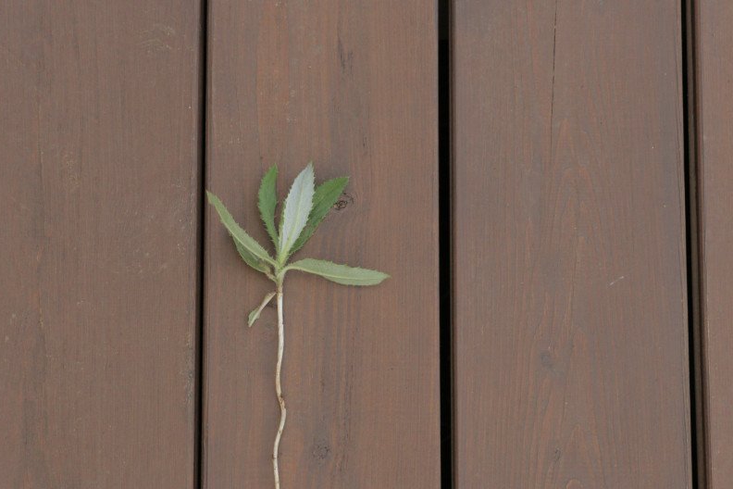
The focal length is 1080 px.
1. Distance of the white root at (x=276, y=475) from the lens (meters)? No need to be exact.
0.56 meters.
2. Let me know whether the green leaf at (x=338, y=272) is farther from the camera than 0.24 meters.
Yep.
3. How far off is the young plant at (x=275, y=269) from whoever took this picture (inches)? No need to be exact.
22 inches.
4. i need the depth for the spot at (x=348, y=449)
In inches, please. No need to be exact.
22 inches.
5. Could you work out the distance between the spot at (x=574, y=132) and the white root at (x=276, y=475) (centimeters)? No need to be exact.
24 centimeters.
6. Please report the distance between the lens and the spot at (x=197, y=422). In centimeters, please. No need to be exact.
57 centimeters.
